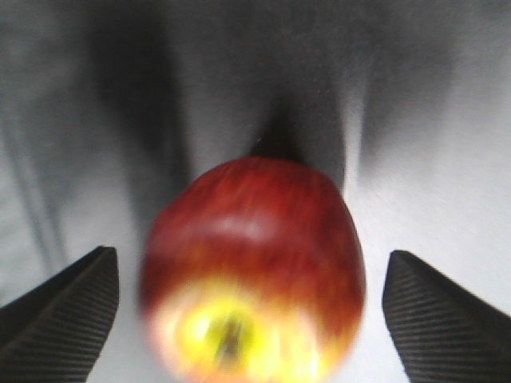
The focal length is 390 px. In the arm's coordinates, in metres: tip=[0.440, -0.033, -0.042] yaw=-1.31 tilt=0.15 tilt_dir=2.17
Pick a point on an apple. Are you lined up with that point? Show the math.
Apple: at (254, 272)
Going straight down, the gripper lands at: (260, 273)
Error right in the image: about 0.001 m
Error up in the image: about 0.014 m
Image right, in the arm's axes = (cos(yaw), sin(yaw)) = (cos(-1.31), sin(-1.31)) = (0.258, -0.966)
Image up, in the arm's axes = (-sin(yaw), cos(yaw)) = (0.966, 0.258)
Move = error right * image right + error up * image up = 0.001 * (0.258, -0.966) + 0.014 * (0.966, 0.258) = (0.014, 0.003) m
Goal = tip + move = (0.440, -0.033) + (0.014, 0.003) = (0.454, -0.030) m
Length of the move = sqrt(0.014^2 + 0.003^2) = 0.014 m
Lined up (within 0.02 m)? 0.014 < 0.02, so yes
